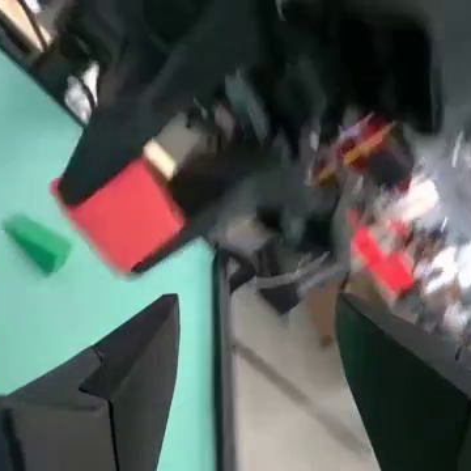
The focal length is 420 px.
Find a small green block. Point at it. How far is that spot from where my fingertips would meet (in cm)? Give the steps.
Where the fingertips would meet: pixel (257, 309), depth ≈ 10.9 cm
Small green block: pixel (45, 246), depth ≈ 37.5 cm
Forward = object depth - fingertip depth = 37.5 - 10.9 = 26.6 cm
Right of the fingertips ≈ -16.3 cm
Down from the fingertips ≈ -1.0 cm
Straight-line distance = sqrt(forward^2 + right^2 + down^2) = sqrt(26.6^2 + (-16.3)^2 + (-1.0)^2) = 31.2 cm
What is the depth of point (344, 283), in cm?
353.5
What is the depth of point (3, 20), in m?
0.53
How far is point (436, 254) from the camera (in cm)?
312.2
